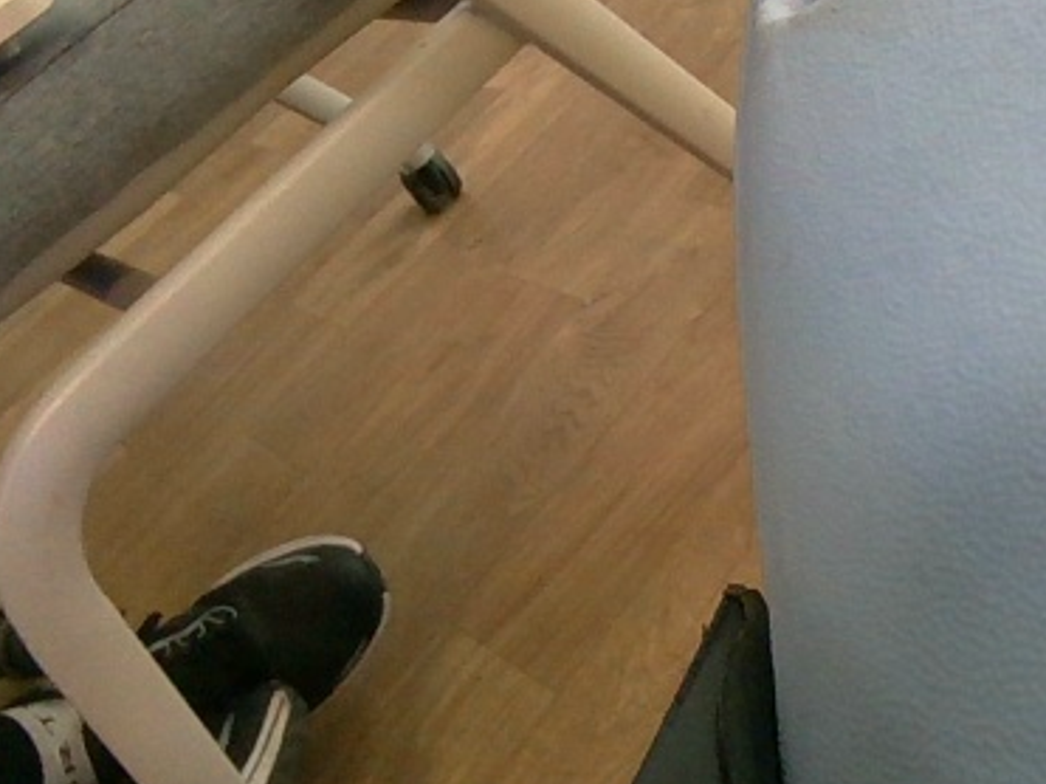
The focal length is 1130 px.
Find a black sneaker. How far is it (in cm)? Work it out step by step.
Position in the image: (274, 616)
Edges: (239, 569), (320, 704)
Size in the image = sqrt((320 - 239)^2 + (704 - 569)^2) = 157 px
True size ≈ 9.5 cm
Depth = focal length * true size / size in the image = 1130 * 9.5 / 157 = 68.4 cm
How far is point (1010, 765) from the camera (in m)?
0.067
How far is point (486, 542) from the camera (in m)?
0.754
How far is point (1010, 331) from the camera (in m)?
0.065
